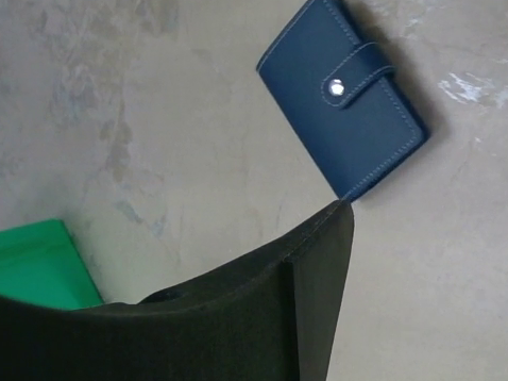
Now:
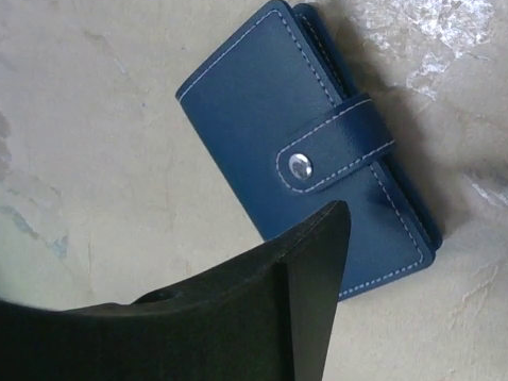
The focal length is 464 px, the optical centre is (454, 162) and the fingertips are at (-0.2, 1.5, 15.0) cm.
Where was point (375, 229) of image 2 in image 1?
[383, 123]
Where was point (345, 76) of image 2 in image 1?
[362, 34]
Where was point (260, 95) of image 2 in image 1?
[311, 49]
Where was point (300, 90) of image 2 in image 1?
[335, 42]
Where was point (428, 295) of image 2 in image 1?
[426, 184]
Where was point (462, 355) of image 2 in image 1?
[453, 228]
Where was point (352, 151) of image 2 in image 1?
[367, 70]
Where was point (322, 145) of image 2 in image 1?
[349, 69]
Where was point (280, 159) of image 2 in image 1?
[323, 86]
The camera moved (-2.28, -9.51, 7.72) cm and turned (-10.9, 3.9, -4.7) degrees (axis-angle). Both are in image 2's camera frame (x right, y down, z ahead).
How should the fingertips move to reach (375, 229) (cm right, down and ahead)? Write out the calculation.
In image 1: (383, 123)
Lens distortion: small
Without the rotation = (383, 123) rotated by (10.9, -3.9, 4.7) degrees = (354, 23)
Disparity in y = 23 - 229 = -206 px
Pixels from centre = 23 - 162 = -139 px
Depth = (focal length × move down - pixels from centre × move ahead) / disparity = (464 × (-9.51) - (-139) × 7.72) / (-206) = (-4412.64 - (-1073.08)) / (-206) = -3339.56 / (-206) = 16.2 cm
Right of the camera = (x - centre x) × depth / focal length = (375 - 454) × 16.2 / 464 = -2.8 cm
Down from the camera = (y - centre y) × depth / focal length = (229 - 162) × 16.2 / 464 = 2.3 cm
Offset = (right, down, depth) - fingertips = (-2.8, 2.3, 16.2) - (-0.2, 1.5, 15.0) = (-2.6, 0.8, 1.2) cm
Between the fingers? maybe
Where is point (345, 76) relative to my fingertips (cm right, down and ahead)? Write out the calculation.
In image 1: (362, 34)
Lens distortion: small
Without the rotation = (362, 34) rotated by (10.9, -3.9, 4.7) degrees = (336, -80)
Disparity in y = -80 - 76 = -156 px
Pixels from centre = -80 - 162 = -242 px
Depth = (focal length × move down - pixels from centre × move ahead) / disparity = (464 × (-9.51) - (-242) × 7.72) / (-156) = (-4412.64 - (-1868.24)) / (-156) = -2544.4 / (-156) = 16.3 cm
Right of the camera = (x - centre x) × depth / focal length = (345 - 454) × 16.3 / 464 = -3.8 cm
Down from the camera = (y - centre y) × depth / focal length = (76 - 162) × 16.3 / 464 = -3.0 cm
Offset = (right, down, depth) - fingertips = (-3.8, -3.0, 16.3) - (-0.2, 1.5, 15.0) = (-3.6, -4.5, 1.3) cm
Between the fingers? no
